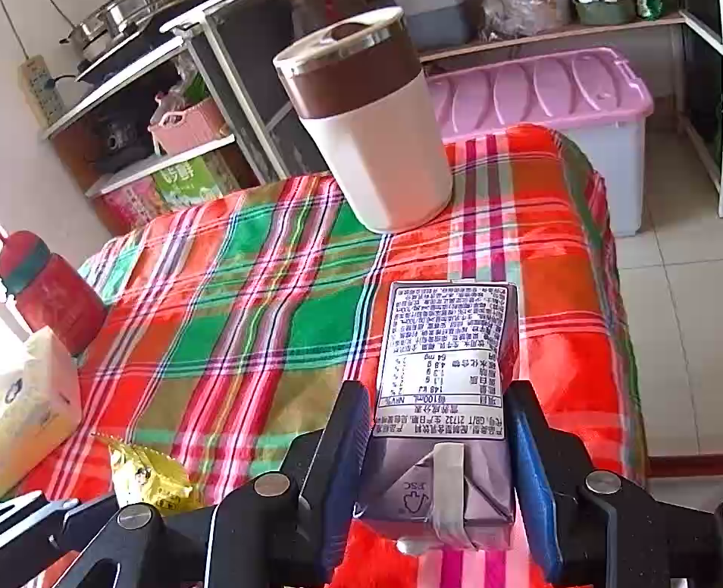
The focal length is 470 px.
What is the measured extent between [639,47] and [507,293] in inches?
47.80

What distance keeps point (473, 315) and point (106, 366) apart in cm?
34.8

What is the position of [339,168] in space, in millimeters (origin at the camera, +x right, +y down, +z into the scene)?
(-15, -80, 293)

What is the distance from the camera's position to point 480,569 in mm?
148

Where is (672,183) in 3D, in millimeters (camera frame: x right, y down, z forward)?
(743, -269, 923)

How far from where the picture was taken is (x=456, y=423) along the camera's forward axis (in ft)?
0.333

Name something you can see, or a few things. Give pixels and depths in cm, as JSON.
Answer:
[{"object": "purple drink carton", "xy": [447, 400], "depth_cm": 10.5}]

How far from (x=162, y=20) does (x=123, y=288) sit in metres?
0.815

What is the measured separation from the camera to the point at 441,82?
1025 mm

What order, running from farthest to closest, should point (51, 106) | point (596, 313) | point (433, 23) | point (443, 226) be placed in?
point (51, 106) → point (433, 23) → point (443, 226) → point (596, 313)

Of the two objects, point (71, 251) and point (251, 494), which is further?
point (71, 251)

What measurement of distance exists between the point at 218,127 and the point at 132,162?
1.470ft

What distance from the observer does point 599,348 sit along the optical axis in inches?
7.76

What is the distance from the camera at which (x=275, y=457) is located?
0.730ft

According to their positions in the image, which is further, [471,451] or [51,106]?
[51,106]

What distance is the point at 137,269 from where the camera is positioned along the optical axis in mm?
450

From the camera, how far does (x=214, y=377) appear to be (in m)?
0.288

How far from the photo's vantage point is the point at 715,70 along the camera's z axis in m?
0.702
